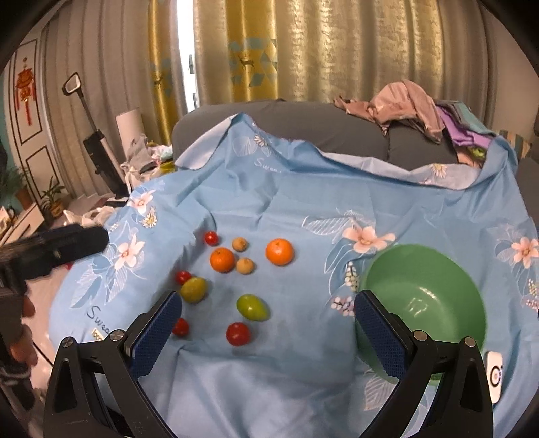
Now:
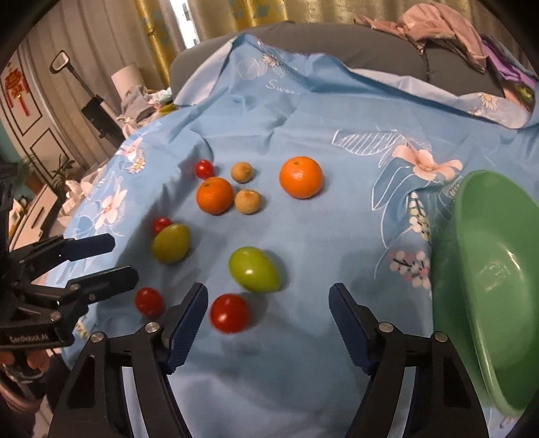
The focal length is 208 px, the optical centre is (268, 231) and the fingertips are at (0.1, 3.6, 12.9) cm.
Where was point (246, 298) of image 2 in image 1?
[247, 324]
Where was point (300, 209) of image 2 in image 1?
[278, 272]
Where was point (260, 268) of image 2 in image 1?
[256, 306]
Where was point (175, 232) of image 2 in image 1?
[196, 283]
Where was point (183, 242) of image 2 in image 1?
[201, 289]
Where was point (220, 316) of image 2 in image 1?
[233, 335]
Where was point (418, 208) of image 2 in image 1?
[352, 271]
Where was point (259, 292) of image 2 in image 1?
[255, 321]
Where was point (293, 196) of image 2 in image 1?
[274, 264]
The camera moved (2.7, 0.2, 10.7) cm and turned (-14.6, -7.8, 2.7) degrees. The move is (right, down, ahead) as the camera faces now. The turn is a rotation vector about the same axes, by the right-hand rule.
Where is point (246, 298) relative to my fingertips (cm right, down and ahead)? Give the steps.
Same point in image 1: (247, 324)
Lens distortion: too large to triangulate
Estimated depth ≈ 14.8 cm
Right of the camera = (x - centre x) · depth / focal length = (246 - 268) · 14.8 / 208 = -1.6 cm
Down from the camera = (y - centre y) · depth / focal length = (298 - 231) · 14.8 / 208 = 4.8 cm
Offset = (right, down, depth) - fingertips = (-1.6, 4.8, 14.8) - (0.1, 3.6, 12.9) = (-1.7, 1.2, 1.9) cm
If I closed now, would that point be between the fingertips? maybe
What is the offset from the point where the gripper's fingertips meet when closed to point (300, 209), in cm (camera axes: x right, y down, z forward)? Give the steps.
Same point in image 1: (278, 272)
Lens distortion: small
Without the rotation = (278, 272) rotated by (14.6, 7.8, -2.7) degrees = (307, 217)
Parallax in y = 217 - 209 = 8 px, too small to triangulate
Estimated depth ≈ 18.0 cm
Right of the camera = (x - centre x) · depth / focal length = (300 - 268) · 18.0 / 208 = 2.8 cm
Down from the camera = (y - centre y) · depth / focal length = (209 - 231) · 18.0 / 208 = -1.9 cm
Offset = (right, down, depth) - fingertips = (2.8, -1.9, 18.0) - (0.1, 3.6, 12.9) = (2.7, -5.5, 5.1) cm
If I closed now, would that point be between the fingertips? no
